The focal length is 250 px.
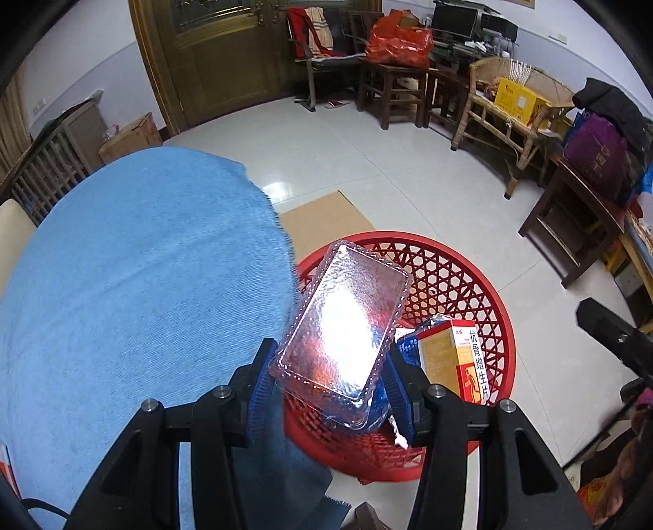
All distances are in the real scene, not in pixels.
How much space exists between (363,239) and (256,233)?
0.374 ft

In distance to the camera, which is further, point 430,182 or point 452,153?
point 452,153

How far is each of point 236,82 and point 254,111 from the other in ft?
1.275

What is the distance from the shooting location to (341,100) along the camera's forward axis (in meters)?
1.805

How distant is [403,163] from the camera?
4.110 ft

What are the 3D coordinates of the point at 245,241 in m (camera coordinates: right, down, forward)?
(-0.070, -0.033, 0.210)

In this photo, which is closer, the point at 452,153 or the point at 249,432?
the point at 249,432

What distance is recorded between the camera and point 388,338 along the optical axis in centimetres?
10.2

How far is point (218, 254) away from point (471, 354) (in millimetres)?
243

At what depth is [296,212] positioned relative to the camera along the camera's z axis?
18.00 inches

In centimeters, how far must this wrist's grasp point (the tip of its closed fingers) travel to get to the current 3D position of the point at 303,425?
9.3

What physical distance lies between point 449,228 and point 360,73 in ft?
4.537

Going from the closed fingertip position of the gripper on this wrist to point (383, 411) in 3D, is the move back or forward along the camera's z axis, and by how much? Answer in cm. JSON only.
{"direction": "forward", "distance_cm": 5.6}

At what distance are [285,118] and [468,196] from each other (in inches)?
57.98

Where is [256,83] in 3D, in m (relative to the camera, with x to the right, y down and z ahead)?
(-0.644, -1.855, 1.767)

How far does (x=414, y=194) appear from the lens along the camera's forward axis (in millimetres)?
1112

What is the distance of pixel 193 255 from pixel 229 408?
0.171 meters

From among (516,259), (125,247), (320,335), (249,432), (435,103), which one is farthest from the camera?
(435,103)

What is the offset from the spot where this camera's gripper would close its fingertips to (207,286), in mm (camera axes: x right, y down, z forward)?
(-94, -29, 56)

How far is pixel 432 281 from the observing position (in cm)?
28.7

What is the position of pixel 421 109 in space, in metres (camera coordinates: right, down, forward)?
(0.693, -1.216, 1.396)

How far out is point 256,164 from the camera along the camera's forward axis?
4.366ft

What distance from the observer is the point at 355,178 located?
1.192m

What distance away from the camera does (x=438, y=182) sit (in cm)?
115.8

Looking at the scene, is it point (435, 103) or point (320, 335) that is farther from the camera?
point (435, 103)

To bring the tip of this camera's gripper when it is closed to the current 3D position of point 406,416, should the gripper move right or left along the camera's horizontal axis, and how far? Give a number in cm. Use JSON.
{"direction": "right", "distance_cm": 2.7}

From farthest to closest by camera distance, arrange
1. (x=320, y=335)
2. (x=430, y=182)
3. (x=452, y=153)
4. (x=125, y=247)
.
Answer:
(x=452, y=153), (x=430, y=182), (x=125, y=247), (x=320, y=335)
